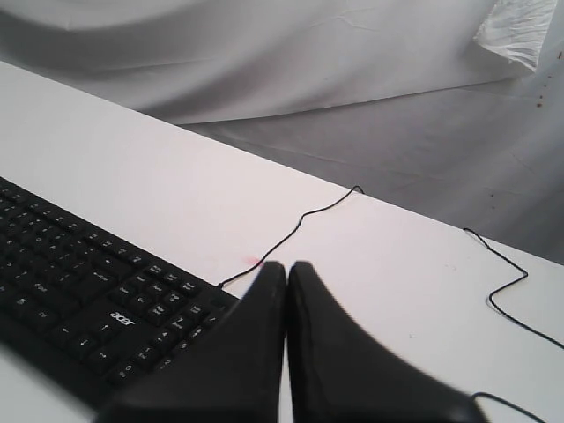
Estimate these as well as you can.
In the approach direction, what's the distance between the fingertips and the keyboard at (79,282) (millimetres)? Just the number.
Answer: 226
Relative to the gripper, how far over to the left or right is the keyboard at (79,282) (millimetres)?
Answer: 172 to the left
